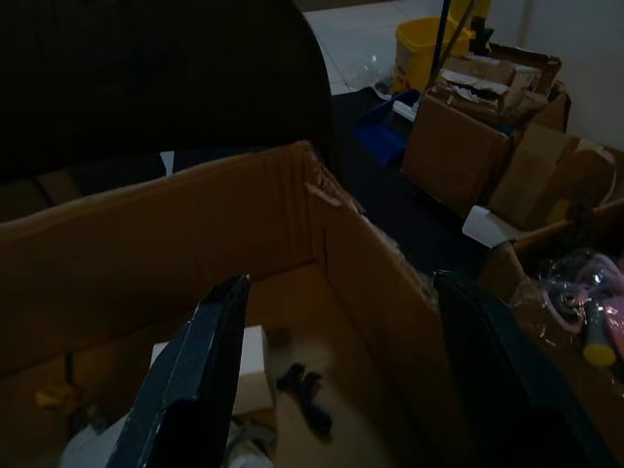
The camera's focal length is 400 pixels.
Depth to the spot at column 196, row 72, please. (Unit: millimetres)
372 millimetres
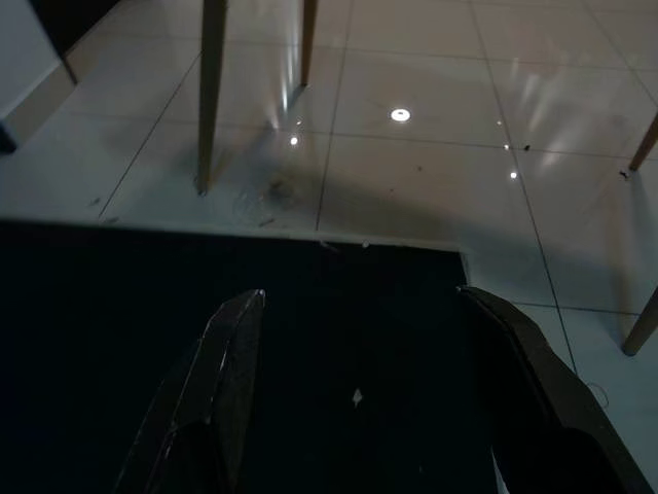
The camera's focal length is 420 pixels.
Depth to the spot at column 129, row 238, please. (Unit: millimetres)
979 millimetres
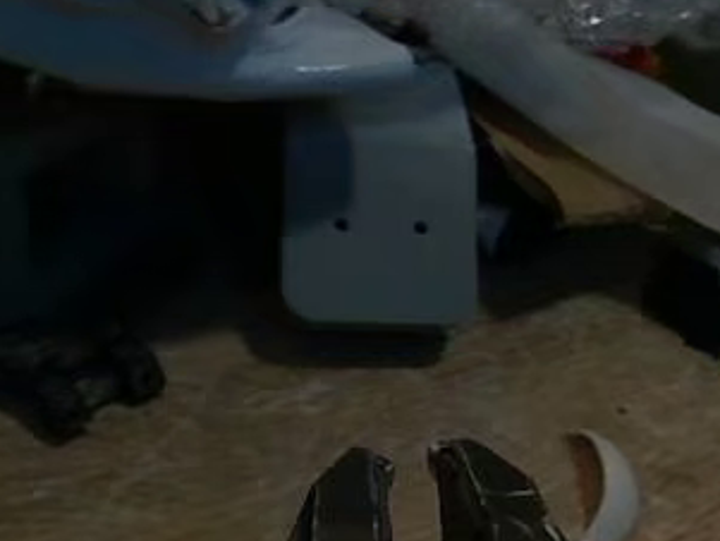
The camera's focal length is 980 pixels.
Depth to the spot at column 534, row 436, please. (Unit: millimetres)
225 millimetres
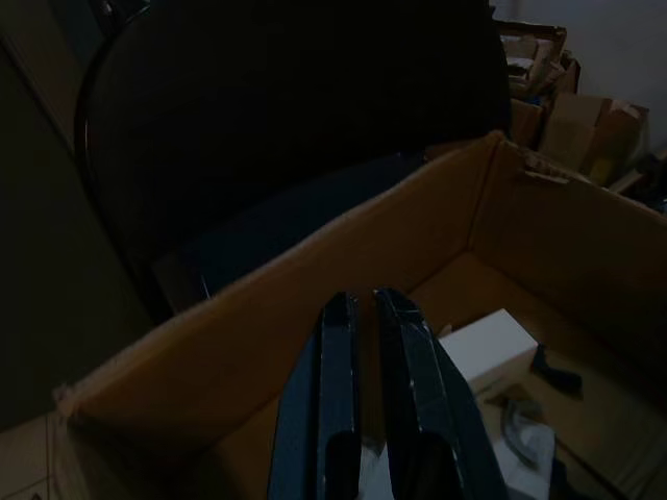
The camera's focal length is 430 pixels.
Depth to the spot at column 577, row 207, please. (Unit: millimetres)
406 millimetres
